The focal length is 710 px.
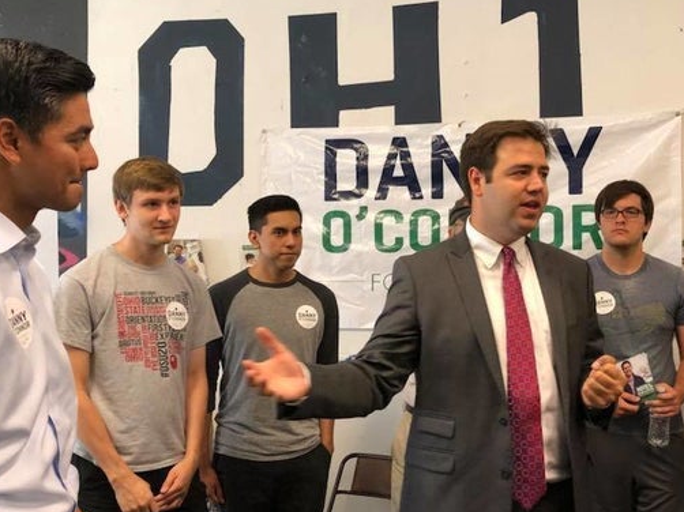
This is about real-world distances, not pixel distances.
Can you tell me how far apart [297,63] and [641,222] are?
69.6 inches

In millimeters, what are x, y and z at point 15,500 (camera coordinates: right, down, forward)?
(-474, 356, 1052)

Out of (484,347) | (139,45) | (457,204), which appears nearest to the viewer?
(484,347)

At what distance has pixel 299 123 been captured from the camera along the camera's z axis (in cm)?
347

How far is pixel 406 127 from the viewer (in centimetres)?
334

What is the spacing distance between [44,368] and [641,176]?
269 centimetres

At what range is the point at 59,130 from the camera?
3.77ft

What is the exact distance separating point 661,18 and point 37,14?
3069 millimetres

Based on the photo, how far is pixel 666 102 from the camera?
121 inches

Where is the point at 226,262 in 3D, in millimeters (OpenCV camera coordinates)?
(-568, 31, 3550)

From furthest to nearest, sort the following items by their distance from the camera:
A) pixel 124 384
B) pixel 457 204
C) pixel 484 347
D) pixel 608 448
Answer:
pixel 457 204
pixel 608 448
pixel 124 384
pixel 484 347

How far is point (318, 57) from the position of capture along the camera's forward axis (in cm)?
345

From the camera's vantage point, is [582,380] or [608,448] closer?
[582,380]

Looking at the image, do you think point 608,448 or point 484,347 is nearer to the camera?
point 484,347

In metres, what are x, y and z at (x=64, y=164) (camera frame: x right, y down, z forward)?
(-0.45, -0.15, 1.17)

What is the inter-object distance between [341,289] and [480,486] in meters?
1.95

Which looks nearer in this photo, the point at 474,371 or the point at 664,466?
the point at 474,371

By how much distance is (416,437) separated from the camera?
1.62 meters

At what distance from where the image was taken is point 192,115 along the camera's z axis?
142 inches

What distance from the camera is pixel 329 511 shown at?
126 inches

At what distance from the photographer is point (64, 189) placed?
1.18 m

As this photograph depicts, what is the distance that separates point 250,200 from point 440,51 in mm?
1159

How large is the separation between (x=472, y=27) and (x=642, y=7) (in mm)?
741
